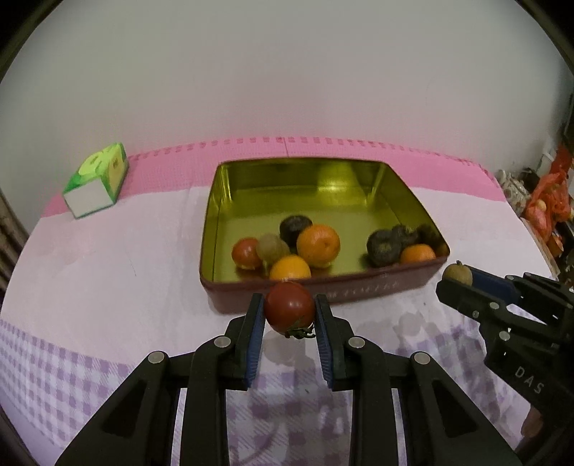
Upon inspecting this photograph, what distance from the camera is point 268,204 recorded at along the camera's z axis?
0.280 meters

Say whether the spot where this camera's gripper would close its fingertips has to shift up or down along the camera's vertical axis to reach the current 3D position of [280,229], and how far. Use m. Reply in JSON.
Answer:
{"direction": "up", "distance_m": 0.048}

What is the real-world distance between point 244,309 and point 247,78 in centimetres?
38.2

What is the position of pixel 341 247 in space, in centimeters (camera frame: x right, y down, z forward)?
(6.0, 0.6, 23.9)

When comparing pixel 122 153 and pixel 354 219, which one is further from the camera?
pixel 122 153

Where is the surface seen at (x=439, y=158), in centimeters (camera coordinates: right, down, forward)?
(38.4, -21.3, 42.8)

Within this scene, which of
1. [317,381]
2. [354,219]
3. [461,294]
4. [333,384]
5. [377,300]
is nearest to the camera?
[333,384]

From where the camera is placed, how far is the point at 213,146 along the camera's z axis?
381 mm

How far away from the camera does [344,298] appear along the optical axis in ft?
0.617

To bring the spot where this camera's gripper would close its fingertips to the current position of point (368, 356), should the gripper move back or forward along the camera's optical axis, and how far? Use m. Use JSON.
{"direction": "back", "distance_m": 0.064}

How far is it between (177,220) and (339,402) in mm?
266

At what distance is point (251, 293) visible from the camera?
159 mm

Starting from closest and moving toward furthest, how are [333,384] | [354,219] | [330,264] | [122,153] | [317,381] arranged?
[333,384] < [317,381] < [330,264] < [354,219] < [122,153]

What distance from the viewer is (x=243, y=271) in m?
0.213

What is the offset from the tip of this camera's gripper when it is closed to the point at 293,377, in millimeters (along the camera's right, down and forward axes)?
(5, 72, 20)

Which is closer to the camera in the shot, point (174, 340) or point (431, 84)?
point (174, 340)

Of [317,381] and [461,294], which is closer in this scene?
[461,294]

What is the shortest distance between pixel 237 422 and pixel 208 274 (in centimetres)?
12.6

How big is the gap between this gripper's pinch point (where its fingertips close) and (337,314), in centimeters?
8.0

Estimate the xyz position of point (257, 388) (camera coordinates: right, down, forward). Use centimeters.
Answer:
(-2.4, 11.3, 14.3)

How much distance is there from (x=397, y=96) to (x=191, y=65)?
1.367ft

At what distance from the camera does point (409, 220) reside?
0.249m

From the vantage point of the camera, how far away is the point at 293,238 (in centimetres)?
22.6

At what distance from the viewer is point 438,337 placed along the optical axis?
0.168m

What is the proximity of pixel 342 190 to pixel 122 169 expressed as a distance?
15.42 inches

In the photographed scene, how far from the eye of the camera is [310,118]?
387mm

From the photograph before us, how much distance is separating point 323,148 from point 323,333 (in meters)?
0.380
